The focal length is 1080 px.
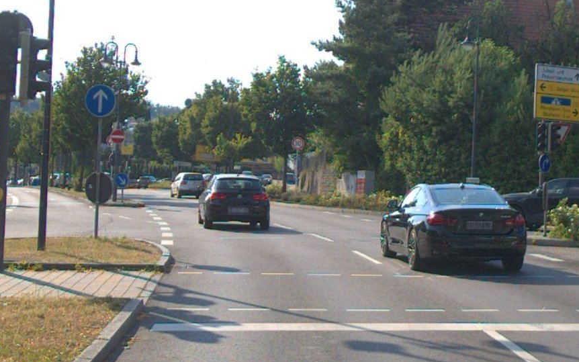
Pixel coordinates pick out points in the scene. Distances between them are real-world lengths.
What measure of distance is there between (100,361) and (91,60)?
51004 millimetres

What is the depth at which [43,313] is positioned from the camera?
1066 centimetres

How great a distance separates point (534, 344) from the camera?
9794 millimetres

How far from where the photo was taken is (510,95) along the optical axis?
134 feet

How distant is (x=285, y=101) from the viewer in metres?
54.7

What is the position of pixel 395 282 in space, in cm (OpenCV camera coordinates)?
(151, 138, 1546)

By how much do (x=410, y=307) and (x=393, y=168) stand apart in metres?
36.1

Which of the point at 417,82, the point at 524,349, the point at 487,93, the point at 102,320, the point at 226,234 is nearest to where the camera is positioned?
the point at 524,349

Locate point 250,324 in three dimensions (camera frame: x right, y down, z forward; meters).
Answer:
(-0.39, 1.38, 10.94)

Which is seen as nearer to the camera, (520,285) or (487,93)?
(520,285)

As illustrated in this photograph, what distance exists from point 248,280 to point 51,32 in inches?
243

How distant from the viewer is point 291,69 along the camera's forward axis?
2188 inches

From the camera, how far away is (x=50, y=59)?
61.4 ft

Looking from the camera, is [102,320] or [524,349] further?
[102,320]

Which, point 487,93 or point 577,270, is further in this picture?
point 487,93

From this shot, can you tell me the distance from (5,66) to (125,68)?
141ft

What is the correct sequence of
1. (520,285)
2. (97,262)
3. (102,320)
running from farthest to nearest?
(97,262) → (520,285) → (102,320)

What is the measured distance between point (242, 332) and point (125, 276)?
17.3 ft

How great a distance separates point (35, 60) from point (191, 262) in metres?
4.23

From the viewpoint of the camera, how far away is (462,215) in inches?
647

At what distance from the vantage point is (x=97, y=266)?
1628 cm

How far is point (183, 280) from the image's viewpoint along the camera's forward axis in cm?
1527

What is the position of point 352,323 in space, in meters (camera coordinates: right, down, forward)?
(0.64, 1.38, 11.04)
